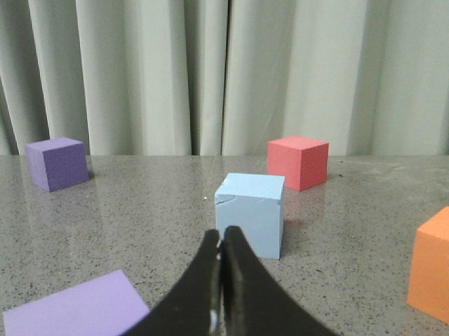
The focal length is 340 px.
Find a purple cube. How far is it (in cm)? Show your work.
Position in the image: (57, 160)
Opposite edges: (52, 139), (62, 188)
Size in pixels = √((62 − 52)² + (188 − 139)²) = 50 px
True size ≈ 7.7 cm
Depth = focal length × true size ÷ size in pixels = 340 × 7.7 ÷ 50 = 52.4 cm
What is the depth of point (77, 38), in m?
0.641
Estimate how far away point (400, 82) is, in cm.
61.6
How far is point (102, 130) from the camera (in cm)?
65.7
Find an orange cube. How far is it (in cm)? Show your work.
Position in the image: (429, 274)
Opposite edges: (427, 220), (427, 313)
Size in pixels = 313 − 220 = 93 px
True size ≈ 6.6 cm
Depth = focal length × true size ÷ size in pixels = 340 × 6.6 ÷ 93 = 24.1 cm
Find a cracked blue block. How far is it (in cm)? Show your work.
Position in the image: (248, 199)
Opposite edges: (215, 213), (283, 217)
Size in pixels = √((283 − 215)² + (217 − 213)²) = 68 px
True size ≈ 6.3 cm
Depth = focal length × true size ÷ size in pixels = 340 × 6.3 ÷ 68 = 31.5 cm
